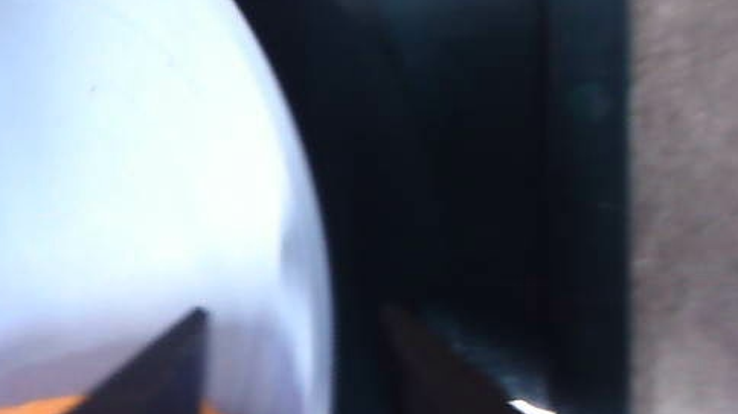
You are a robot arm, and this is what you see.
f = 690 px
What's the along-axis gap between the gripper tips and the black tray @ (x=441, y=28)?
1.1 inches

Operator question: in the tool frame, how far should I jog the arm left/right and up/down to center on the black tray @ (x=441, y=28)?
right by 1.1 inches and up by 1.9 inches

